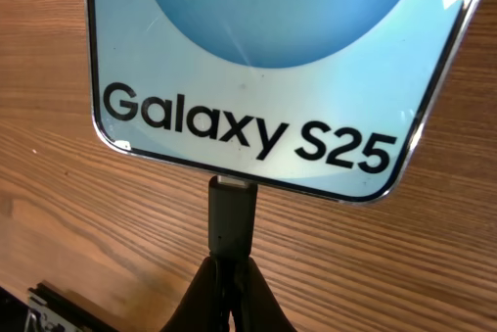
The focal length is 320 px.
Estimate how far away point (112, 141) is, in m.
0.074
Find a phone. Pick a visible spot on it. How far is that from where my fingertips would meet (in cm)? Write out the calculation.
Where the fingertips would meet: at (229, 271), depth: about 9.5 cm
Phone: at (266, 78), depth: about 6.2 cm
Forward = object depth - fingertip depth = 6.2 - 9.5 = -3.3 cm
Right of the fingertips: about 0.7 cm
Down from the fingertips: about -5.0 cm
Total distance = sqrt(forward^2 + right^2 + down^2) = sqrt((-3.3)^2 + 0.7^2 + (-5.0)^2) = 6.0 cm
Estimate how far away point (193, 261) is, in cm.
31.1
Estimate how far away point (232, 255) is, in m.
0.087
